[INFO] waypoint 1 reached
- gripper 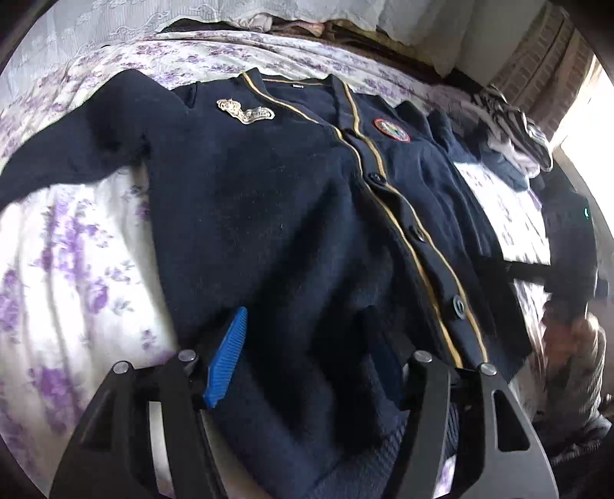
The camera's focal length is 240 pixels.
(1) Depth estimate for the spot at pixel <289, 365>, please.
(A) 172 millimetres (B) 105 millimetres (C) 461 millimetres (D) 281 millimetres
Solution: B
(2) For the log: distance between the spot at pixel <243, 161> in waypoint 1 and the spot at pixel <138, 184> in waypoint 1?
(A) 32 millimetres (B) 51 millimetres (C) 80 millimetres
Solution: C
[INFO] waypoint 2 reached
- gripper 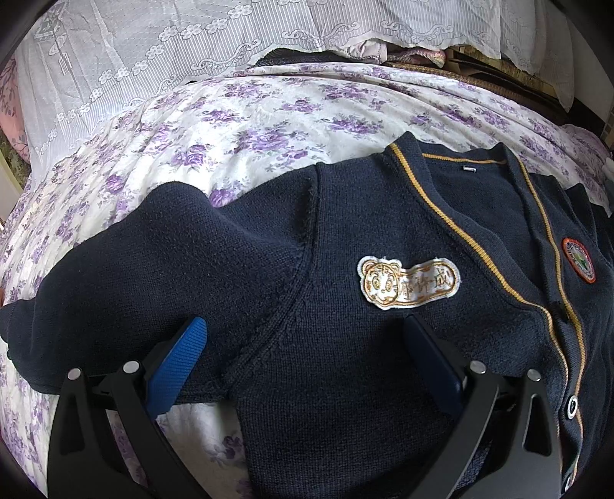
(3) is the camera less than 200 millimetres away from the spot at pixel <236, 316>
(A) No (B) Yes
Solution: B
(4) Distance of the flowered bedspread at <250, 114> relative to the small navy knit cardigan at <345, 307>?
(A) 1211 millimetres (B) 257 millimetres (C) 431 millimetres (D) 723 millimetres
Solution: B
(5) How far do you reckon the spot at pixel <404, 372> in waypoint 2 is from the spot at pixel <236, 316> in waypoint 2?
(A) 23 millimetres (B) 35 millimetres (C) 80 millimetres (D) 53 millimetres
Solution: C
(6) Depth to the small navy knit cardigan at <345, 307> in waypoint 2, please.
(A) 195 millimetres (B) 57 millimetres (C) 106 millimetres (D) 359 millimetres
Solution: C
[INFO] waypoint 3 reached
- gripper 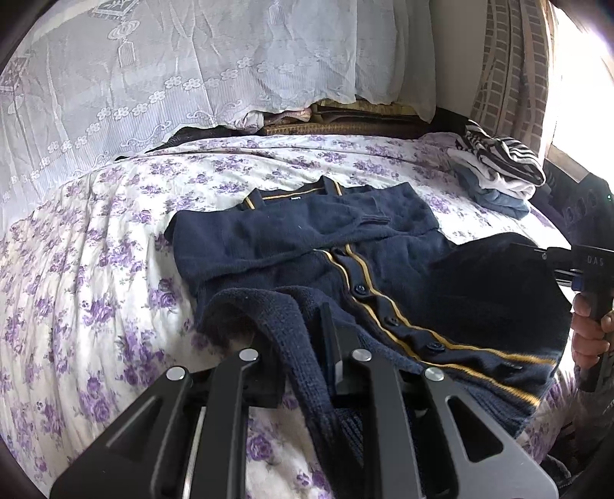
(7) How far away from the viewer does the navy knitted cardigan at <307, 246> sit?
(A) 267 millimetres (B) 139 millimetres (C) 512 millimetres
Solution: A
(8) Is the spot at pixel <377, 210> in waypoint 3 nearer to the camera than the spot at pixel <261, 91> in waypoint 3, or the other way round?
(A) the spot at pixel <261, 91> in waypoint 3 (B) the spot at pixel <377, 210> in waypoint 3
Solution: B
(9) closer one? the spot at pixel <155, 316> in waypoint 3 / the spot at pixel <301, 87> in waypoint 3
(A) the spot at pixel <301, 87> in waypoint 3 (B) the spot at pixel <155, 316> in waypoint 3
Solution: B
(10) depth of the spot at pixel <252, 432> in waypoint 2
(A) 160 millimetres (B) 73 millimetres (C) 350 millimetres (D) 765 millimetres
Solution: B
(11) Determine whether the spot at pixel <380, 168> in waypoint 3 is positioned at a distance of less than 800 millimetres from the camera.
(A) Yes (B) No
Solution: A
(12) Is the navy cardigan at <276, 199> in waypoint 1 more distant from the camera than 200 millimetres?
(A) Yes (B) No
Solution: B
